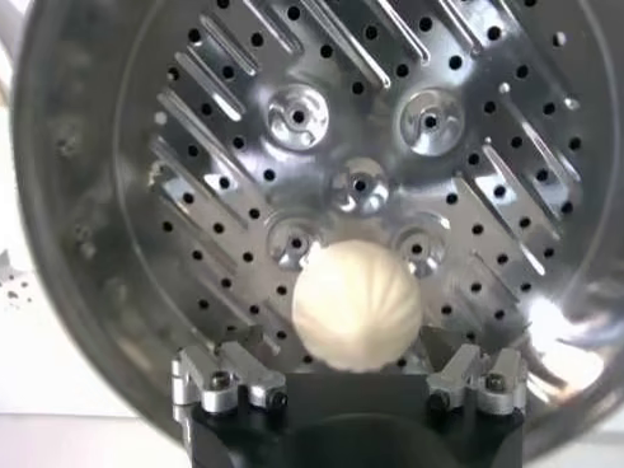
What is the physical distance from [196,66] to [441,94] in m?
0.133

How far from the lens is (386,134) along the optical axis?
0.230m

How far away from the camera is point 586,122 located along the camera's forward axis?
219 mm

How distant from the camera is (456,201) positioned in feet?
0.781

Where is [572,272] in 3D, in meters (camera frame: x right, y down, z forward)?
(0.155, 0.023, 0.241)

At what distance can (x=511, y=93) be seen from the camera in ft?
0.717

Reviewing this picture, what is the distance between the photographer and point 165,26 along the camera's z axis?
0.717 feet

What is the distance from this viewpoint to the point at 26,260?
8.31 inches

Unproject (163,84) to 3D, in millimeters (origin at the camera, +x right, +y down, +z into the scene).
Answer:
(-81, -82, 229)

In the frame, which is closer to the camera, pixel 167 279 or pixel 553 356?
pixel 553 356

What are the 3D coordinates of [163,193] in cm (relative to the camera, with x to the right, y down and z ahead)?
(-8.8, -2.4, 24.9)

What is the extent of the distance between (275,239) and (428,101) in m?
0.118

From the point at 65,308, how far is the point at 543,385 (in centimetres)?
23.9

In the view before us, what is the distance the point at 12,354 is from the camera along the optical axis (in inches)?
18.64

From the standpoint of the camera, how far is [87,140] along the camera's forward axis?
0.212 meters

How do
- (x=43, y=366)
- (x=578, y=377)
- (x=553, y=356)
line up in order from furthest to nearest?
(x=43, y=366) → (x=553, y=356) → (x=578, y=377)

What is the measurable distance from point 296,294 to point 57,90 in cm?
15.0

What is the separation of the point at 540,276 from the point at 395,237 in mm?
91

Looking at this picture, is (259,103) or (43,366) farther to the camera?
(43,366)

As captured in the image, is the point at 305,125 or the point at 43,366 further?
the point at 43,366

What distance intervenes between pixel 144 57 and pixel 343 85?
0.351 feet

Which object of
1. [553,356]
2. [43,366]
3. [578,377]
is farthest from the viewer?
[43,366]

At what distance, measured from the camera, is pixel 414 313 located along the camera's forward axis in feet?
0.738
